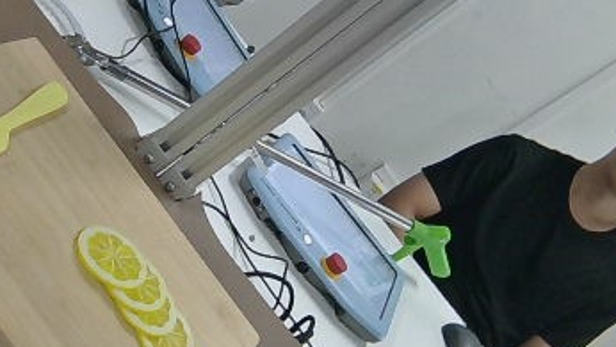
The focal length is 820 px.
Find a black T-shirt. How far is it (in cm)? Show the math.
Pixel: (531, 273)
Edges: (454, 156), (597, 333)
Span in the image = √((597 - 454)² + (333 - 156)²) = 228 px
Physical span ≈ 45.8 cm
Distance = focal length × physical span / span in the image = 820 × 45.8 / 228 = 164.7 cm
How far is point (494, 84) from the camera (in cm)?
254.0
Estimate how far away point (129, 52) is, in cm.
107.6
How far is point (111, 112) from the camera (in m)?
0.755
